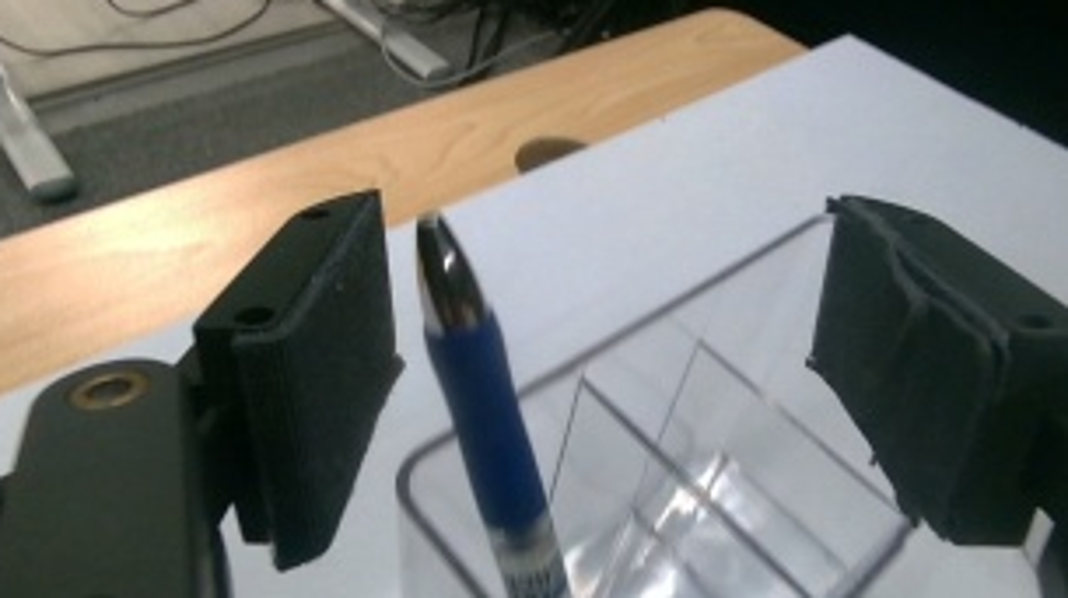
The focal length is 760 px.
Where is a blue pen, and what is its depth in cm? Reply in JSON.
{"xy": [460, 330], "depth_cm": 10.9}
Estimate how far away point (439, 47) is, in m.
1.697
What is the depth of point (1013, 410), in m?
0.078
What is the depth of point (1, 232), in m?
1.148
